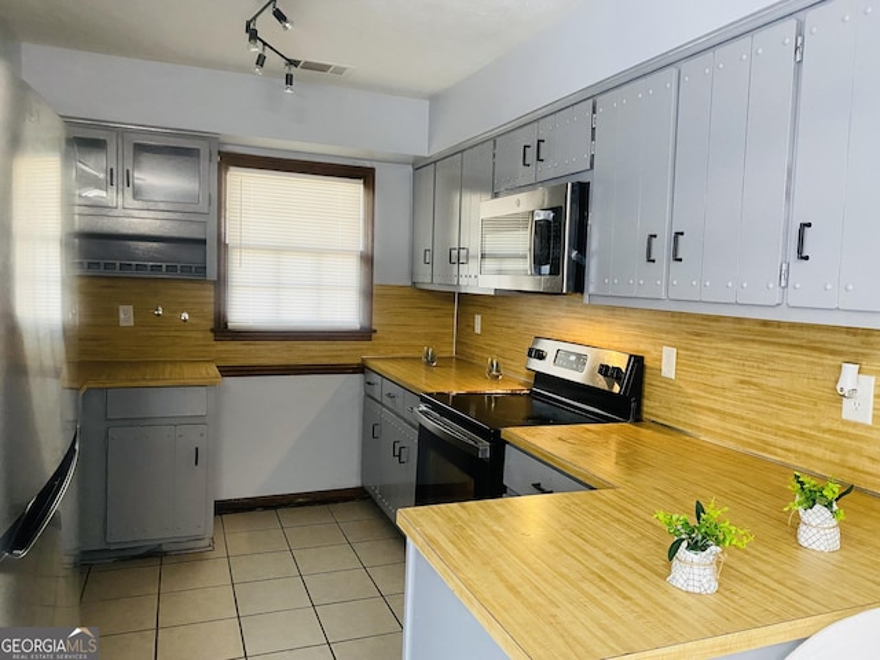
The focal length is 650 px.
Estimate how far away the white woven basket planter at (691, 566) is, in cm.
120.8
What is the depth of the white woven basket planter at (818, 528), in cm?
142.6
